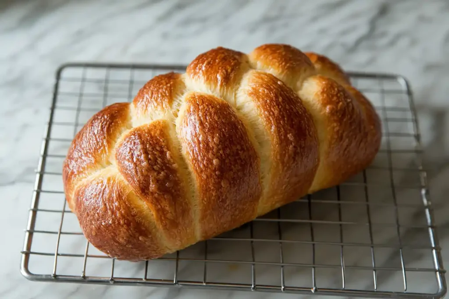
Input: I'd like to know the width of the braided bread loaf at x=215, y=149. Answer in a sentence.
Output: That'd be about 13.9cm.
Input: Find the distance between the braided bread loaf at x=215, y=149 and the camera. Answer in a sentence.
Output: Its depth is about 54.3cm.
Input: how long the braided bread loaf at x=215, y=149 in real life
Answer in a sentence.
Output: I'd guess 26.0cm.
